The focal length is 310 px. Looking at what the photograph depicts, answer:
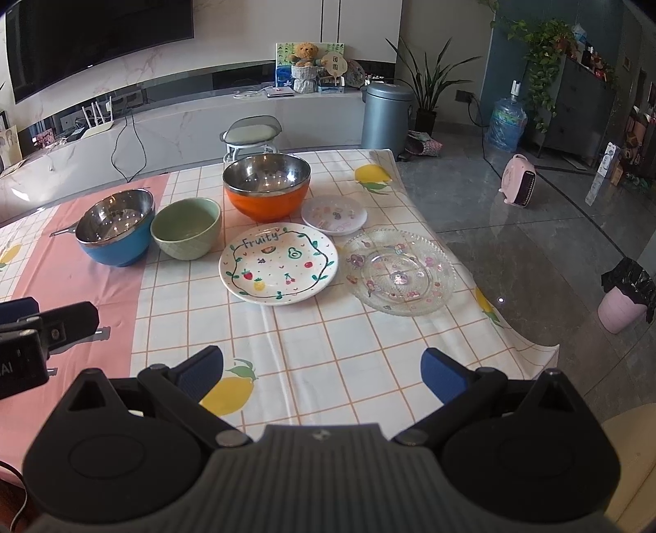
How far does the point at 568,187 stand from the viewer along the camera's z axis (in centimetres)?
164.2

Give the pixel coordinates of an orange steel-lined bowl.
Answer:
(267,187)

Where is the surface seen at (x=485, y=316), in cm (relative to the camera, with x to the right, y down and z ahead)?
(20.0, 4.9, 34.0)

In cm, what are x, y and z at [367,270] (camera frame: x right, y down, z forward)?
(5.5, -0.8, 38.0)

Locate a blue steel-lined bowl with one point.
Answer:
(117, 230)

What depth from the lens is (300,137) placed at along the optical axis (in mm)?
1537

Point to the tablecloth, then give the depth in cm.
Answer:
(328,345), 30.9 cm

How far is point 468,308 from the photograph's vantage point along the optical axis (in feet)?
1.136

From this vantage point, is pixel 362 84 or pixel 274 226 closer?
pixel 274 226

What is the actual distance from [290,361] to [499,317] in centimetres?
27.7

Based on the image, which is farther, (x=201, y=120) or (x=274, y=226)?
(x=201, y=120)

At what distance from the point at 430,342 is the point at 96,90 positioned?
78.20 inches

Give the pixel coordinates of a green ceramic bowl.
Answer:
[187, 228]

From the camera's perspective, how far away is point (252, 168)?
0.446 m

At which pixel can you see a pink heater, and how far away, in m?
(518,185), 1.225 m

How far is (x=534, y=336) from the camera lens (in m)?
0.786

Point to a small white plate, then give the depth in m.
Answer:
(334, 214), 0.464 m

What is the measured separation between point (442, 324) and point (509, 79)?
246.5 centimetres

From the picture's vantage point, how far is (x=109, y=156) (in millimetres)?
1259

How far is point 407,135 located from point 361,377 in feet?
4.988

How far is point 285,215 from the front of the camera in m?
0.431

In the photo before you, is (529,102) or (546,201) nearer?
(546,201)

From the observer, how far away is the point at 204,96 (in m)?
1.435
